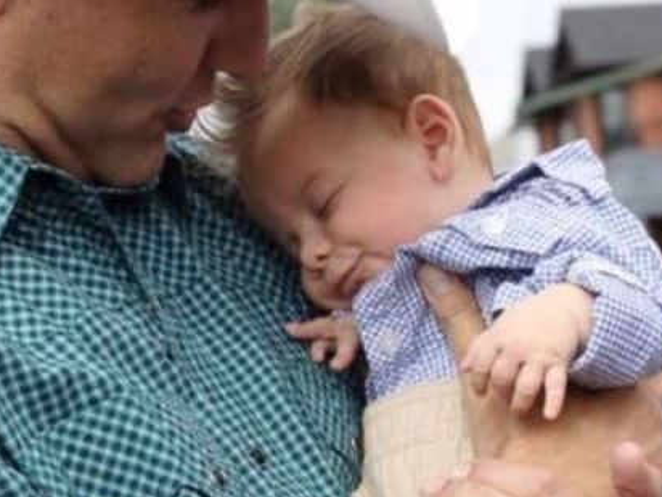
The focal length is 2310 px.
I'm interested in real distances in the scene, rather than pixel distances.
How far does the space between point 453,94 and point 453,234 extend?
0.32 metres

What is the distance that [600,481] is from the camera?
2.41 meters

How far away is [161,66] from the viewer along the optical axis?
90.9 inches

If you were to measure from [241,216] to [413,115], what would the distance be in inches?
10.0

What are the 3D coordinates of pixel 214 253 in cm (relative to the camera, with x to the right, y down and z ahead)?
(-13, 1, 257)

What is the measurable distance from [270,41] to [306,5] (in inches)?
9.6

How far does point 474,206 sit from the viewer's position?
2722 millimetres

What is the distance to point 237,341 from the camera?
2.43 metres

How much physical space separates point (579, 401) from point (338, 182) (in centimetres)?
48

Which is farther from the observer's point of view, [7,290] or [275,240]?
[275,240]

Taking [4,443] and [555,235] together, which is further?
[555,235]

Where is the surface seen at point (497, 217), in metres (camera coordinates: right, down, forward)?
(0.19, -0.03, 2.61)

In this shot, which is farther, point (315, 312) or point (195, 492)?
point (315, 312)

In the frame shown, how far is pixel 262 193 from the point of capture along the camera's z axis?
2.80m

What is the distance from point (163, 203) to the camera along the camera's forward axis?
8.34ft

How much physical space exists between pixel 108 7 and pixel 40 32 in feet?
0.24

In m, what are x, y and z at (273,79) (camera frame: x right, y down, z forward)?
(-0.07, -0.21, 2.87)

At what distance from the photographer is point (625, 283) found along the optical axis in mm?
2512

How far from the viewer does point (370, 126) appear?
284cm

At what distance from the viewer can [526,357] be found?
235cm

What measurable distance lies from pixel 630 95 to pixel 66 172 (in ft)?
139
